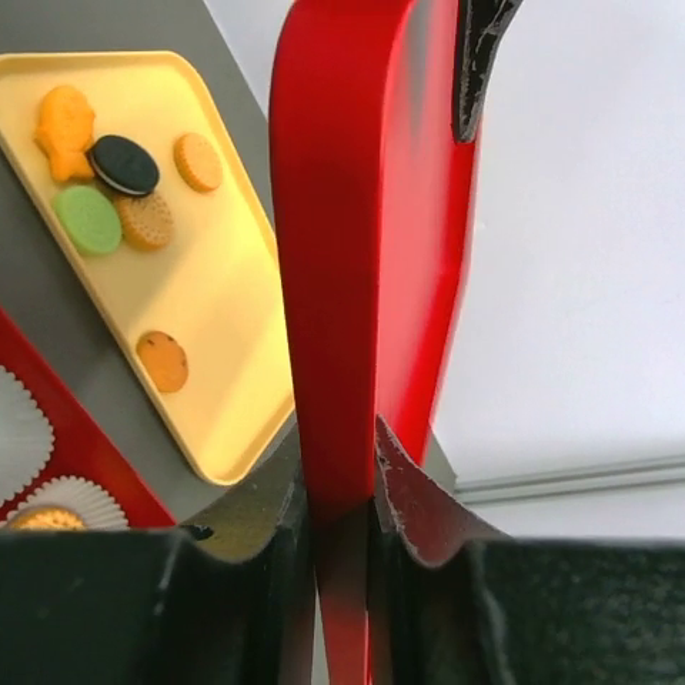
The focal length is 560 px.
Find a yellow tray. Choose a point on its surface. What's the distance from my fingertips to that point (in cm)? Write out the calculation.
Where the fingertips would meet: at (342, 423), depth ≈ 14.9 cm
Yellow tray: at (206, 291), depth ≈ 44.2 cm
Ahead = object depth - fingertip depth = 44.2 - 14.9 = 29.3 cm
Right of the fingertips ≈ -11.5 cm
Down from the fingertips ≈ -6.4 cm
Straight-line distance = √(ahead² + right² + down²) = √(29.3² + (-11.5)² + (-6.4)²) = 32.1 cm
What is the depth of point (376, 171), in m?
0.063
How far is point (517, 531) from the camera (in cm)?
80.1
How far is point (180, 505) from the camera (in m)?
0.374
